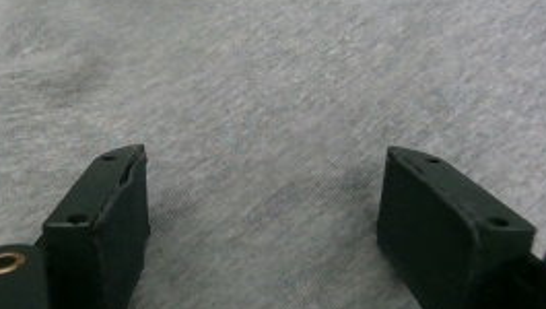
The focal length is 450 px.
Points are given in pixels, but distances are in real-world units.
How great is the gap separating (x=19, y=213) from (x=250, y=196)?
0.165ft

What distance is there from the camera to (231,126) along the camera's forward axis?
0.343ft

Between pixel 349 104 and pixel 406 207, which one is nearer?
pixel 406 207

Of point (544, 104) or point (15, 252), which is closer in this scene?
point (15, 252)

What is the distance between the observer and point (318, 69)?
132 mm

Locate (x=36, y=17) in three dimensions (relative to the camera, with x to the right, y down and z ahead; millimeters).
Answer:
(-75, -44, 134)

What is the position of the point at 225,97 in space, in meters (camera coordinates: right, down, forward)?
(-0.012, -0.014, 0.110)

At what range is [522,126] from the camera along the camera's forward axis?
0.129 metres

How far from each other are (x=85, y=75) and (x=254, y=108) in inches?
2.16

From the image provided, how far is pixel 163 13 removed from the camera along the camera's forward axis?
0.140 metres

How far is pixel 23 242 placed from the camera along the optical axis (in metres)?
0.088

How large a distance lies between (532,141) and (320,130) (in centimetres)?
6.1

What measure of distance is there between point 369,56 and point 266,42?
3.1cm

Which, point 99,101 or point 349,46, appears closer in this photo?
point 99,101

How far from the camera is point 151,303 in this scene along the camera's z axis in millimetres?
84

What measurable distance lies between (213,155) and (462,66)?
0.082 meters

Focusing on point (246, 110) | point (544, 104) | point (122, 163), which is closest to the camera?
point (122, 163)

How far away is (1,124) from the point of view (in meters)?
0.100

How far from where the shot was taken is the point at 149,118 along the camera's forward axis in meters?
0.107

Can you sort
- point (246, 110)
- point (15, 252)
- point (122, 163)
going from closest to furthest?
point (15, 252) < point (122, 163) < point (246, 110)

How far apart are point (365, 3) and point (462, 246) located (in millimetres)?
100

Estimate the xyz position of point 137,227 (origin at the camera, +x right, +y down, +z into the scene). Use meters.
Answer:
(-0.026, 0.014, 0.083)

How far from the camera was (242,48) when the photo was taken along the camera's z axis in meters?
0.133
